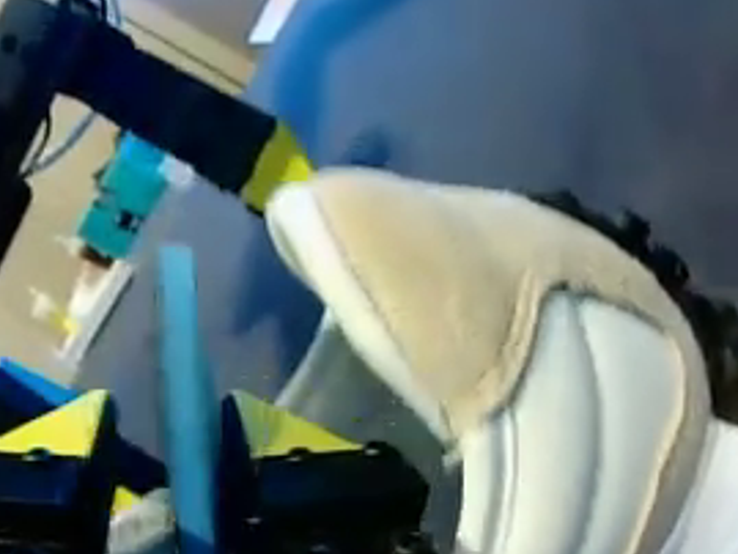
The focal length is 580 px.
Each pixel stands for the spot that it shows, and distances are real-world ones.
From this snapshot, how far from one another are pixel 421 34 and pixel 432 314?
0.37 meters

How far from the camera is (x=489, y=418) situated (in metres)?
0.07

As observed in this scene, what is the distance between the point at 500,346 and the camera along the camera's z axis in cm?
7.3

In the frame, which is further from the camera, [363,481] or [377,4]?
[377,4]

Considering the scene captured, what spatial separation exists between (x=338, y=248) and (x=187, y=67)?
2231 mm

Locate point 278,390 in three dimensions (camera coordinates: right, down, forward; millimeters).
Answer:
(-50, 66, 331)

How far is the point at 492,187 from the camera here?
25.7 centimetres

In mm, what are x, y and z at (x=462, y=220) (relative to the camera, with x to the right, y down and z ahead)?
(13, -7, 82)

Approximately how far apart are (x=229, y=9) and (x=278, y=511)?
218.7cm

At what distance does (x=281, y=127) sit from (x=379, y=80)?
1.056 feet

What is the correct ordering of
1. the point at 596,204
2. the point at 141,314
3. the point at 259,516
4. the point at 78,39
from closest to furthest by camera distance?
the point at 259,516 < the point at 78,39 < the point at 596,204 < the point at 141,314

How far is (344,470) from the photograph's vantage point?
8.9 centimetres

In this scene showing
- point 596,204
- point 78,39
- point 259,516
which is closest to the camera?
point 259,516

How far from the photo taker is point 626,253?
9.2 centimetres

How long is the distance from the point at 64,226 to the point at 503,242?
99.56 inches

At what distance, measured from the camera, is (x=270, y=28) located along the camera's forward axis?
3.826 feet

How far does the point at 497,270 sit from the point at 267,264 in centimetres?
38.2

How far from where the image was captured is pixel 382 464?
0.09 meters

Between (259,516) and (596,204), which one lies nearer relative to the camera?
(259,516)

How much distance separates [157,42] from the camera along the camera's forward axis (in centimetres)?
196.0

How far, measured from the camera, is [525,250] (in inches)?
3.18

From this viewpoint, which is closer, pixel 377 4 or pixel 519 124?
pixel 519 124

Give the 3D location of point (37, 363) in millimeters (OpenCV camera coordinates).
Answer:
(-1549, 471, 2450)
